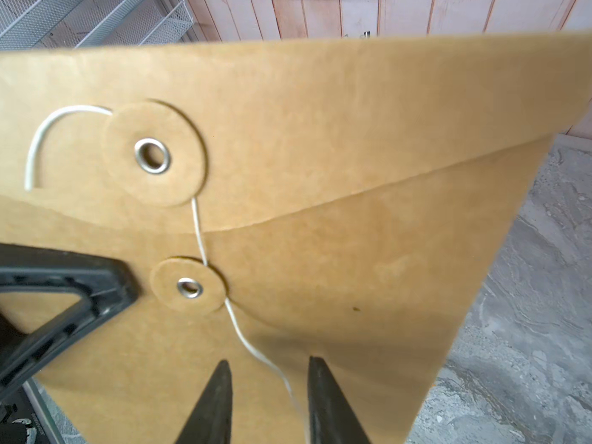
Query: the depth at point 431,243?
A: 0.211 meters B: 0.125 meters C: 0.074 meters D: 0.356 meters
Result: C
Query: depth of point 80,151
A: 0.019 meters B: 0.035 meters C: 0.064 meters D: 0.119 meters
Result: C
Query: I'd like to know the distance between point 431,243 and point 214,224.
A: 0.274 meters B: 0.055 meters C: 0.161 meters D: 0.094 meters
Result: B
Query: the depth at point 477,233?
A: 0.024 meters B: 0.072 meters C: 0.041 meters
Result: B
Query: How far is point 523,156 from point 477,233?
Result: 0.018 meters
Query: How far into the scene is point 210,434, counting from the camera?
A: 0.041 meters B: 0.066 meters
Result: B
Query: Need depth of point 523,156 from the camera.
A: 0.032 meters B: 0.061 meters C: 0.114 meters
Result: B
